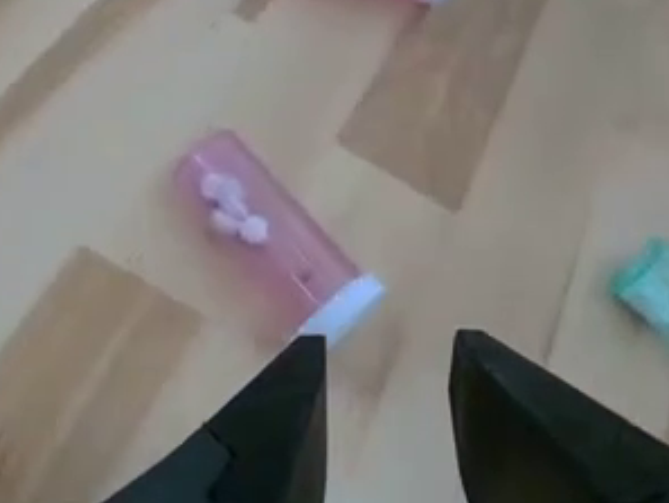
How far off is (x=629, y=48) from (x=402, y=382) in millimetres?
193

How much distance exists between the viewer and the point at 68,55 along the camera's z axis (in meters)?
0.214

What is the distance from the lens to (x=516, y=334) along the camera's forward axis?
0.222 m

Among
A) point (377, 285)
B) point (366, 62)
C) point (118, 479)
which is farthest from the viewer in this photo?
point (366, 62)

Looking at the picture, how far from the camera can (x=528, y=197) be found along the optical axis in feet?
0.820

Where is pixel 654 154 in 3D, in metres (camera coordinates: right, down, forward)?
(0.123, -0.037, 0.283)

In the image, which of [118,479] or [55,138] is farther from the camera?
[55,138]

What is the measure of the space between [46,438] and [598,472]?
136 millimetres

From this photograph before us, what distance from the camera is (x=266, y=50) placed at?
241 millimetres

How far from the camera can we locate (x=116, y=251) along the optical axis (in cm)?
19.1

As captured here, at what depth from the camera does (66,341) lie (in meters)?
0.176

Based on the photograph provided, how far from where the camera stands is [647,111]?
293 mm

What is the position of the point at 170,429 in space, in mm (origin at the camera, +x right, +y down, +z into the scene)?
(-40, 43, 175)

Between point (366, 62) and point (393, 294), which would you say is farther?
point (366, 62)

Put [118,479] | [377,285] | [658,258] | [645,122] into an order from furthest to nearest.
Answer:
[645,122] > [658,258] > [377,285] > [118,479]

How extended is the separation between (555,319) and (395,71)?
0.100 metres

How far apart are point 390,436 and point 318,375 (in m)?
0.110

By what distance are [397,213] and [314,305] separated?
0.046m

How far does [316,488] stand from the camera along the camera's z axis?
0.304 feet

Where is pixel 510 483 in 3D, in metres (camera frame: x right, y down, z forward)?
(0.019, 0.025, 0.079)

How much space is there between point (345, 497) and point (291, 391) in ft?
0.356

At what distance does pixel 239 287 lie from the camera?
19.9 centimetres

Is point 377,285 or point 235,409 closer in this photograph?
point 235,409
